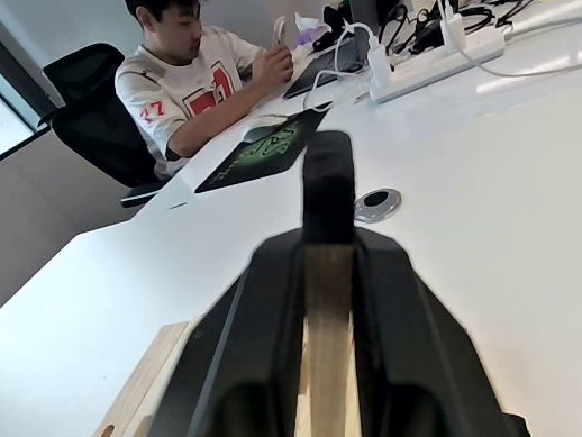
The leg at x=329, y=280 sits 8.5 centimeters from the camera.
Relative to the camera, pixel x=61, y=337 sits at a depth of 48.6 centimeters.
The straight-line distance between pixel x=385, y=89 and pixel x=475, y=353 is 60.5 centimeters.
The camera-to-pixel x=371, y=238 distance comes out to 8.9 centimeters.
